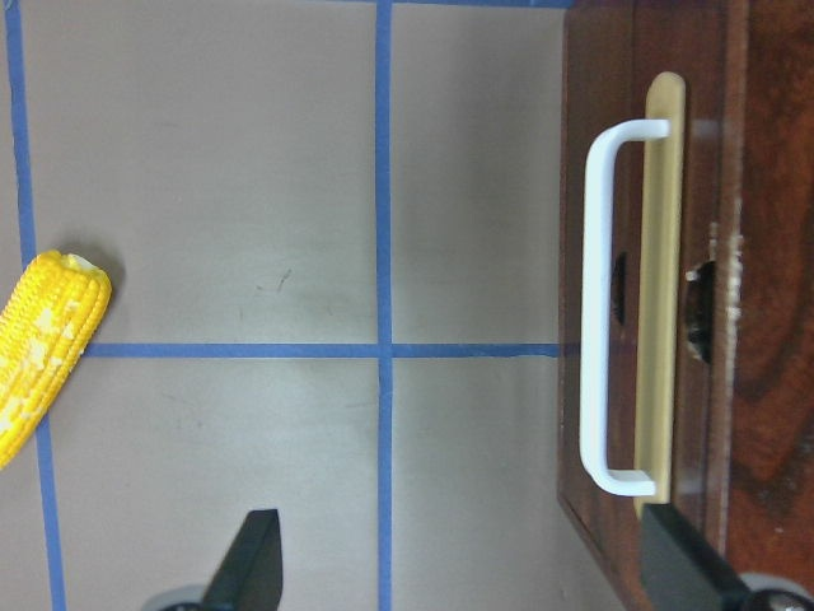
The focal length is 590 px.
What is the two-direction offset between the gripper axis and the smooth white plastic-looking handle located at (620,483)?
right 81 mm; down 33 mm
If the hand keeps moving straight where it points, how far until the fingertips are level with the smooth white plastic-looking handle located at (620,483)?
103 mm
